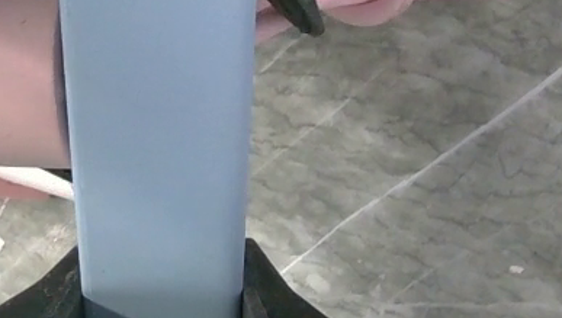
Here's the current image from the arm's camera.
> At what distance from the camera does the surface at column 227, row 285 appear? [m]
0.103 meters
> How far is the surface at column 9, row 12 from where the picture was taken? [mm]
92 millimeters
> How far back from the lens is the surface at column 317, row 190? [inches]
10.4 inches
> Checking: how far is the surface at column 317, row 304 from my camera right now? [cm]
26.0 centimeters
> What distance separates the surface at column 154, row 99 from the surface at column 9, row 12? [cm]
2.7 centimeters
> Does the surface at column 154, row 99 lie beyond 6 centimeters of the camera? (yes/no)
Yes
